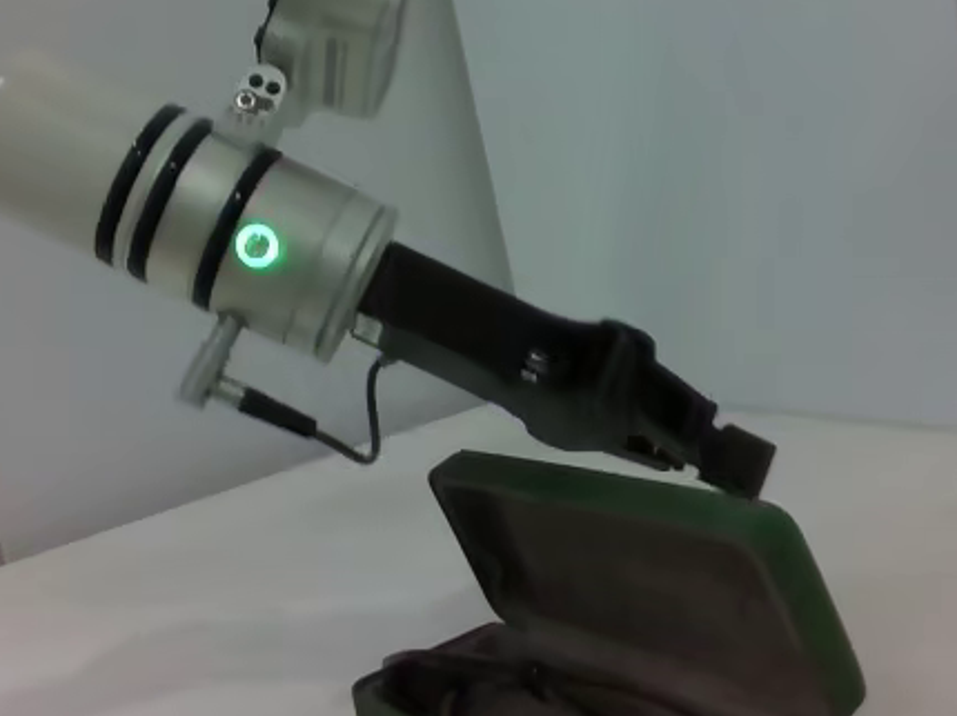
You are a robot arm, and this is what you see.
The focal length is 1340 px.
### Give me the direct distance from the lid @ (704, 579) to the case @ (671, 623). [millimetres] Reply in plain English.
The vector from the lid @ (704, 579) to the case @ (671, 623) has a length of 29 mm.

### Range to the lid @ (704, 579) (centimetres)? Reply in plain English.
The depth of the lid @ (704, 579) is 38.3 cm.

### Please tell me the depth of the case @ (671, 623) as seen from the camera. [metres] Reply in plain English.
Measured from the camera, the case @ (671, 623) is 0.405 m away.

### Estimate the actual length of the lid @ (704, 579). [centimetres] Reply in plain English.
Along its longest axis, the lid @ (704, 579) measures 14.1 cm.

